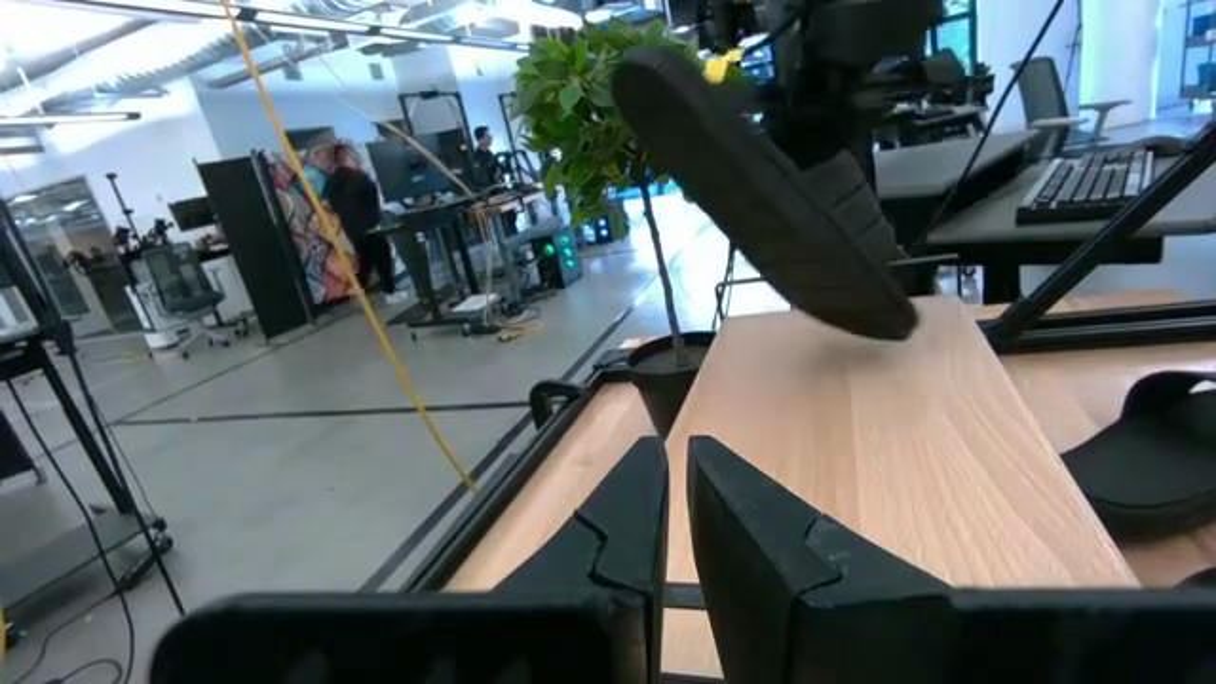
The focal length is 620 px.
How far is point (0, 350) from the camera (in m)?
2.278
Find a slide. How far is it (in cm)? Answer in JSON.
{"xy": [762, 181], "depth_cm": 36.9}
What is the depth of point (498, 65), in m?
5.696
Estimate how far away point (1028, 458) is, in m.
0.278
